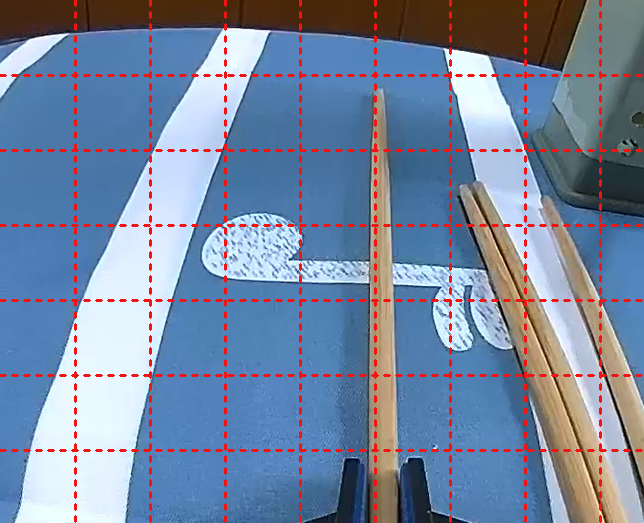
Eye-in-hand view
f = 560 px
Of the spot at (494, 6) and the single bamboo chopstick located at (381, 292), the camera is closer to the single bamboo chopstick located at (381, 292).
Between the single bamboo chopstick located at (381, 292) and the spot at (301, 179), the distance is 68 millimeters.
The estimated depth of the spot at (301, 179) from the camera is 212 millimeters.
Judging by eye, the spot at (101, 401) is 136 millimeters from the camera.
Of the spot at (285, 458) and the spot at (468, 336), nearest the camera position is the spot at (285, 458).
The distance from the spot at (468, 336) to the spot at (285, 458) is 67 millimeters.
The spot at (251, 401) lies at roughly 140 millimeters from the camera.
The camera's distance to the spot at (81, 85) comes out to 261 millimeters.
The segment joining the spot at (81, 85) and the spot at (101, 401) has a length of 190 millimeters.
